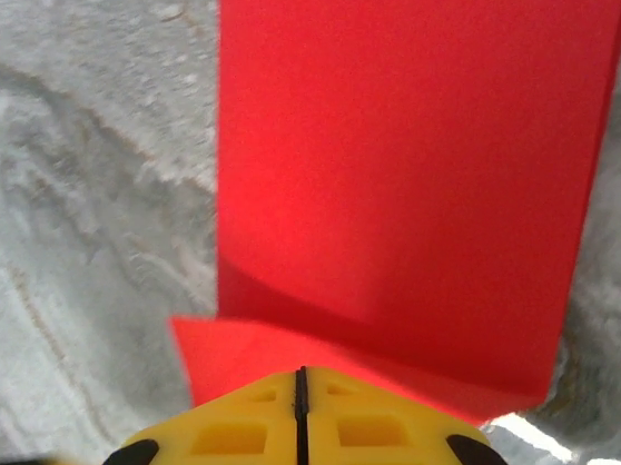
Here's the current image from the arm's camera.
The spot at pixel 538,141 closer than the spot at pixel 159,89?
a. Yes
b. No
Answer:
a. Yes
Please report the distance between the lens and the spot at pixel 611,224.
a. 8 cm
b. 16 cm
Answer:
a. 8 cm
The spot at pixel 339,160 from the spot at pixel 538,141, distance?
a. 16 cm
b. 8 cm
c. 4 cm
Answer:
c. 4 cm
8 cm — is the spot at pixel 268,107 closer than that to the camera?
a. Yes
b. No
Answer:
b. No
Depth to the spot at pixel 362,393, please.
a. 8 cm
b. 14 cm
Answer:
a. 8 cm
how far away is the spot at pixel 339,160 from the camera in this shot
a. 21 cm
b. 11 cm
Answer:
b. 11 cm
